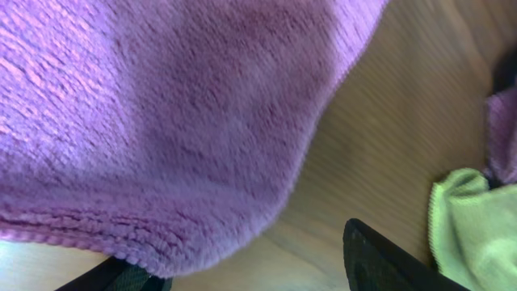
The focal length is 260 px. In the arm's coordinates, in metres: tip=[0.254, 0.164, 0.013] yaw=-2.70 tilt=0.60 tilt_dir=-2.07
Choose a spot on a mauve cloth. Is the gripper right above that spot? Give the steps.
Mauve cloth: pixel (167, 92)
Where the gripper would land: (231, 220)
Error right in the picture ≈ -0.024 m
Error up in the picture ≈ 0.054 m
Picture right, in the arm's axes = (cos(yaw), sin(yaw)) = (cos(-2.70), sin(-2.70)) = (-0.904, -0.427)
Picture up, in the arm's axes = (-sin(yaw), cos(yaw)) = (0.427, -0.904)
Move = error right × picture right + error up × picture up = -0.024 × (-0.904, -0.427) + 0.054 × (0.427, -0.904) = (0.045, -0.039) m
Target = tip + move = (0.254, 0.164) + (0.045, -0.039) = (0.299, 0.125) m
Distance to move = √(0.045² + (-0.039)²) = 0.060 m
Lined up (within 0.02 m)? 0.060 ≥ 0.02, so no
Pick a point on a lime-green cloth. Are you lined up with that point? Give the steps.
Lime-green cloth: pixel (472, 210)
Where the gripper would land: (231, 220)
Error right in the picture ≈ 0.186 m
Error up in the picture ≈ -0.021 m (measured in the arm's xy plane; from this camera angle, the point appears above the landing spot)
Picture right, in the arm's axes = (cos(yaw), sin(yaw)) = (cos(-2.70), sin(-2.70)) = (-0.904, -0.427)
Picture up, in the arm's axes = (-sin(yaw), cos(yaw)) = (0.427, -0.904)
Move = error right × picture right + error up × picture up = 0.186 × (-0.904, -0.427) + (-0.021) × (0.427, -0.904) = (-0.177, -0.060) m
Target = tip + move = (0.254, 0.164) + (-0.177, -0.060) = (0.077, 0.104) m
Distance to move = √((-0.177)² + (-0.060)²) = 0.187 m
Lined up (within 0.02 m)? 0.187 ≥ 0.02, so no
